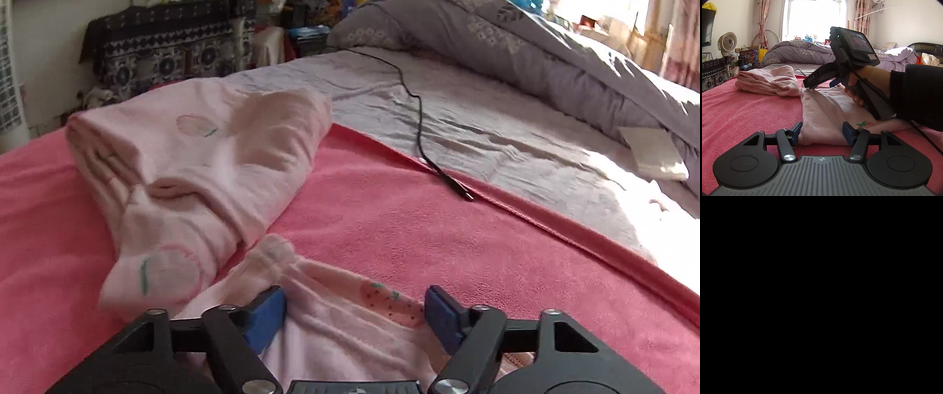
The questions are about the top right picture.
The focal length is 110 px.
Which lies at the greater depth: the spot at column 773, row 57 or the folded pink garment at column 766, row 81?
the spot at column 773, row 57

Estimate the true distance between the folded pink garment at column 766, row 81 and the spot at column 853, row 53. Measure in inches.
around 9.6in

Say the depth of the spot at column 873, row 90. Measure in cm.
around 16.2cm

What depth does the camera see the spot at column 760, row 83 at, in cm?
around 26.8cm

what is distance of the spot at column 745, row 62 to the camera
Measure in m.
around 1.514m

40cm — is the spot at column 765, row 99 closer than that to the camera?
yes

